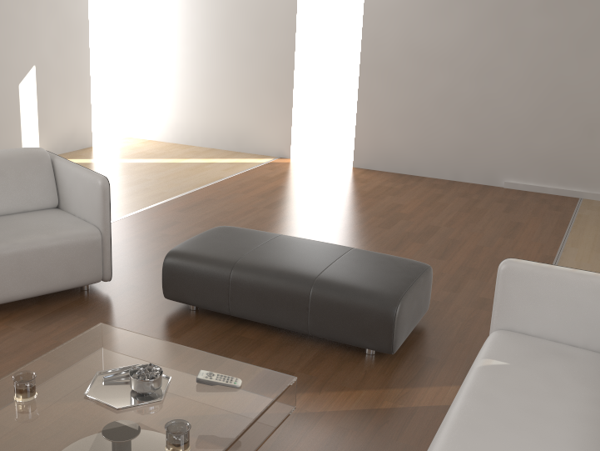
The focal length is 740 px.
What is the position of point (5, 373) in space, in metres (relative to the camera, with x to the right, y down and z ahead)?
(-1.29, 0.65, 3.18)

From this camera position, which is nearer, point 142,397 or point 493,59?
point 142,397

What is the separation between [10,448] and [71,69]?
6043 millimetres

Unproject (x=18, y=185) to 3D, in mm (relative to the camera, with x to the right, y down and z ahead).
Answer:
(-1644, -233, 4216)

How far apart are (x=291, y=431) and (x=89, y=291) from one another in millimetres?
1735

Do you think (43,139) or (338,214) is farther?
(43,139)

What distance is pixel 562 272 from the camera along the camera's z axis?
2879 millimetres

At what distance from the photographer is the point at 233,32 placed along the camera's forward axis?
778 cm

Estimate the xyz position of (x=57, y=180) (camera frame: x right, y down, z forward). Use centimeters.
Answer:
(-146, -27, 437)

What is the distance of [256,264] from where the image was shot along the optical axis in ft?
12.1

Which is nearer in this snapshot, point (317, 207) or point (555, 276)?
point (555, 276)

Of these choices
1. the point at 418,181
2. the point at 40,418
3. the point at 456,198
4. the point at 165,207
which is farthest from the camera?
the point at 418,181

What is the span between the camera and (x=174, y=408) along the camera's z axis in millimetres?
2434

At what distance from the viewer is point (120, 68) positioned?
8.49m

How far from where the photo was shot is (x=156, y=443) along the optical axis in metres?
2.24

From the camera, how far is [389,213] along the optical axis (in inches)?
235

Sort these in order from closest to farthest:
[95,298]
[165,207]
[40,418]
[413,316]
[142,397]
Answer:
[40,418], [142,397], [413,316], [95,298], [165,207]

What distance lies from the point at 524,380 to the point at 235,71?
5.90 metres

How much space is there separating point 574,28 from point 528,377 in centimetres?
469

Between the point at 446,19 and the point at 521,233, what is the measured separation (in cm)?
232

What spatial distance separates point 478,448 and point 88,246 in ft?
8.16

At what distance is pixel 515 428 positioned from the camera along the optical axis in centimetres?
231

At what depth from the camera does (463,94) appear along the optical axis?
6.97 m
